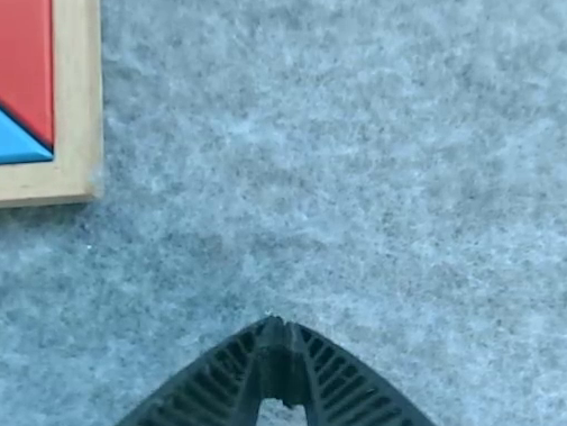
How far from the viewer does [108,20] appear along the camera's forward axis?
0.147 metres

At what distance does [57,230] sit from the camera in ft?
0.448

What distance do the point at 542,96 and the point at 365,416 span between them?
10.2 cm

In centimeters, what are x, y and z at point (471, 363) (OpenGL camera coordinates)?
(4.8, -3.8, -12.6)

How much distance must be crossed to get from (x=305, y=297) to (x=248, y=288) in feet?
0.049

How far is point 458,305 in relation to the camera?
0.128 meters

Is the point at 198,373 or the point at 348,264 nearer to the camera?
the point at 198,373

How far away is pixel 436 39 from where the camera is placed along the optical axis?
5.59 inches

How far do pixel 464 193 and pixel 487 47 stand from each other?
43 millimetres

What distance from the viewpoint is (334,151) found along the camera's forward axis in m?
0.137

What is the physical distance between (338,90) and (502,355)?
8.3 cm

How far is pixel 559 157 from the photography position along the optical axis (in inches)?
5.27

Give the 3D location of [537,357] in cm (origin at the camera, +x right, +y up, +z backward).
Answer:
(6.5, -3.7, -12.5)

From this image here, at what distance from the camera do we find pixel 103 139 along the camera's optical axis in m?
0.140

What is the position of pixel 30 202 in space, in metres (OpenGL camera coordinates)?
(-0.063, 0.002, -0.133)

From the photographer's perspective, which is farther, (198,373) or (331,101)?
(331,101)

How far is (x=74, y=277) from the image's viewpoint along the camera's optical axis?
134mm

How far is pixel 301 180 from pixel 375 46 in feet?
0.142

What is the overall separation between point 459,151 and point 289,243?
53 millimetres

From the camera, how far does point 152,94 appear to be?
5.59 inches

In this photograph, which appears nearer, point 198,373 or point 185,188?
point 198,373
